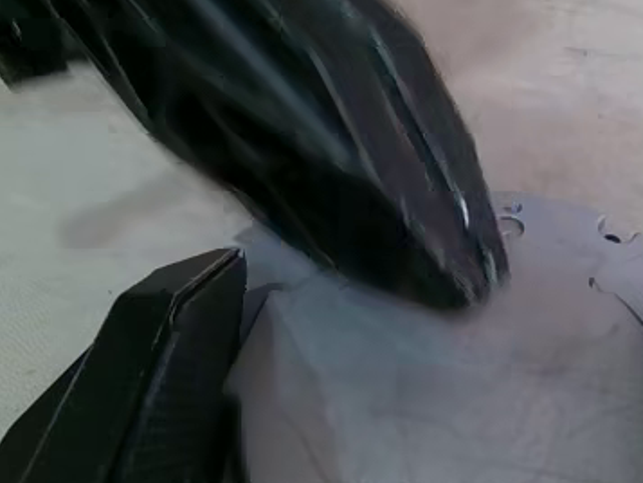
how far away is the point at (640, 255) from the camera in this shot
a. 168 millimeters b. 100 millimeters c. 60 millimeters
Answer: b.
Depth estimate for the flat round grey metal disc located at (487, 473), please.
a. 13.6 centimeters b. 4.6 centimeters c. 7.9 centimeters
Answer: c.
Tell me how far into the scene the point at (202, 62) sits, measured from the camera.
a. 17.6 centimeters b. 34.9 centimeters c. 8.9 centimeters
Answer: c.
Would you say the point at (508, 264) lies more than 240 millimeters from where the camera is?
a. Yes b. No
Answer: b.
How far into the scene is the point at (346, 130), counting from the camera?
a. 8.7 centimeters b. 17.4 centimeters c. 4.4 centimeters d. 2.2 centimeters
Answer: a.
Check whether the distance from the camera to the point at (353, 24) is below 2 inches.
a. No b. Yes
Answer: a.
